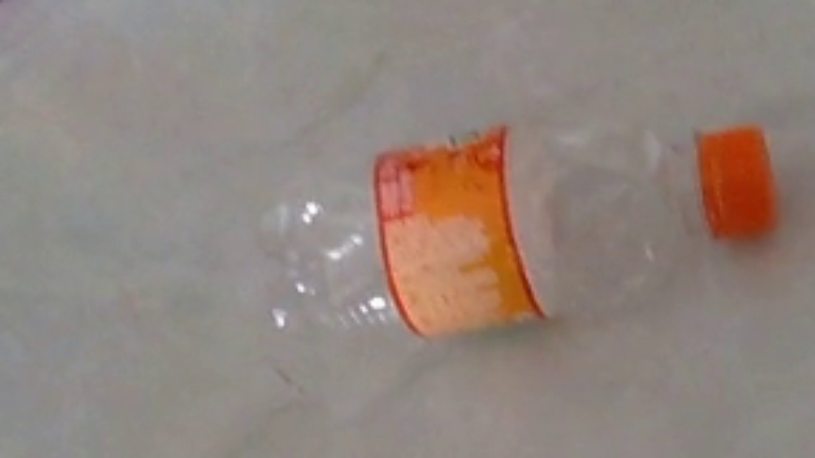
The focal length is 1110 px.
Prompt: Compared with the right side of the image, does the left side show more or less of the orange cap at (734, 153)?
Response: less

Prompt: If the bottle at (484, 229) is handed over to where the orange cap at (734, 153) sits, which way does it travel in the image, left or right?
Response: right

Prompt: Reading the photo row by row from the bottom, which of the bottle at (484, 229) or the orange cap at (734, 153) would you reach first?
Response: the bottle

